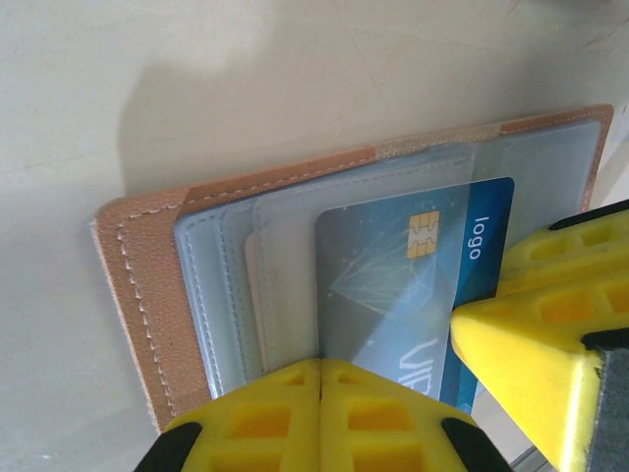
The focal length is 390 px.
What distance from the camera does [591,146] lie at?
4.80 inches

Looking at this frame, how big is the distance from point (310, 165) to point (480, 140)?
50mm

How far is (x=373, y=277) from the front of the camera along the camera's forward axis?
0.091 m

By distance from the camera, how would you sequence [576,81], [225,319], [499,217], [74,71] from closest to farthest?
1. [74,71]
2. [225,319]
3. [499,217]
4. [576,81]

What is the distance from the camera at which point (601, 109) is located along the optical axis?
131 mm

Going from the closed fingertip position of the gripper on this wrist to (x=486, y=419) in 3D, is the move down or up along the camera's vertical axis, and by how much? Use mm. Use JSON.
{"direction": "down", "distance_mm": 51}

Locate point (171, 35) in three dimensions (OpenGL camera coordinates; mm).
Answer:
(-23, 32, -62)

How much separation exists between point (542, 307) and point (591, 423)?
24mm

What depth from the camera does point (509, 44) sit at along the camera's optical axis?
0.102 m

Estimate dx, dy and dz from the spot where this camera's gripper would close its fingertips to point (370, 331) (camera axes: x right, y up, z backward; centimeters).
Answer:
(1.2, 1.1, -0.3)

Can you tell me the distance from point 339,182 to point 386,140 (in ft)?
0.065

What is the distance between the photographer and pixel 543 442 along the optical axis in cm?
8.5

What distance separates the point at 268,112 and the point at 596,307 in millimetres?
79

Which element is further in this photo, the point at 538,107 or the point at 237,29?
the point at 538,107

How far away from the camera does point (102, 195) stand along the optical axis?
64mm

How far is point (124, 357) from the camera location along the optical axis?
7.6cm

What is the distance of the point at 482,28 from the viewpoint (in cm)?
9.5

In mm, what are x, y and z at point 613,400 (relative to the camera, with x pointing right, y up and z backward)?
(56, -31, -72)

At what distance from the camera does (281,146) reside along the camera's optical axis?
0.256 ft

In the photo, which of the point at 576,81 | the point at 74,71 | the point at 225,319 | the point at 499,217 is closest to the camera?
the point at 74,71

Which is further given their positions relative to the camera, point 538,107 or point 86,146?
point 538,107

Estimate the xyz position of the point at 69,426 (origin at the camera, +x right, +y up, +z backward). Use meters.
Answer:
(-0.048, -0.038, -0.075)

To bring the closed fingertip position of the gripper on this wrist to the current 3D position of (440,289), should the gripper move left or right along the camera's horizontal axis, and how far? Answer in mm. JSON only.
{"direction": "right", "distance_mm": 31}

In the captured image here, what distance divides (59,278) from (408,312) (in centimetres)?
7.7

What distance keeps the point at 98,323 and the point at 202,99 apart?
45mm

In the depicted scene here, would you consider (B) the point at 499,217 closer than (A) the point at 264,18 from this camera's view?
No

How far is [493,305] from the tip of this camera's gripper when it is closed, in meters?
0.047
